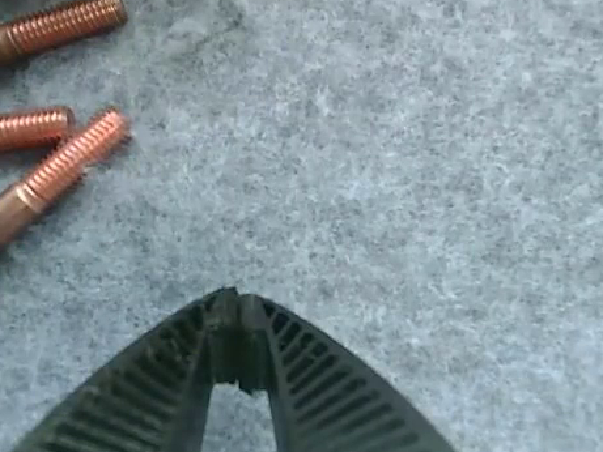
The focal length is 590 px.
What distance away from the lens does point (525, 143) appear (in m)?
0.142

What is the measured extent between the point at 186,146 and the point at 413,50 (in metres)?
0.062

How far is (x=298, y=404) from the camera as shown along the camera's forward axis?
9.7 cm

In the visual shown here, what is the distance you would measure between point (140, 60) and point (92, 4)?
0.059 feet

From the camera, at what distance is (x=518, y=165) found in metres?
0.142

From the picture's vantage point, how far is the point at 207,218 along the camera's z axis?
14.5cm

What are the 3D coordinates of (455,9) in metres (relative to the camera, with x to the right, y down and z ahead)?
(0.039, -0.055, 0.146)

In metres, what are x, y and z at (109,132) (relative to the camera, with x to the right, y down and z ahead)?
(-0.047, -0.023, 0.146)

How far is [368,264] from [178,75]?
68 mm

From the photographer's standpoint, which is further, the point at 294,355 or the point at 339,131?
the point at 339,131

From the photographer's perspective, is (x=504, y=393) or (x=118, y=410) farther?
(x=504, y=393)

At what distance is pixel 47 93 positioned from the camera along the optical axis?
152 mm

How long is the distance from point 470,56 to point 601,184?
0.044 metres

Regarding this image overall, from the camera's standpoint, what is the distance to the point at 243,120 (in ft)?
0.485

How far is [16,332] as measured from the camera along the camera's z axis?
0.146 m

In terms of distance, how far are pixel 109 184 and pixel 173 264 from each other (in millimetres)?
26

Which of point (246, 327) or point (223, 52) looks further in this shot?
point (223, 52)

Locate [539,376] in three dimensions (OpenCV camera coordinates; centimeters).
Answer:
(5.5, 3.5, 13.7)

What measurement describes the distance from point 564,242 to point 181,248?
9.2 cm

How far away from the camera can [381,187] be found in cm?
14.4

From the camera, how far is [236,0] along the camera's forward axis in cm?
15.1
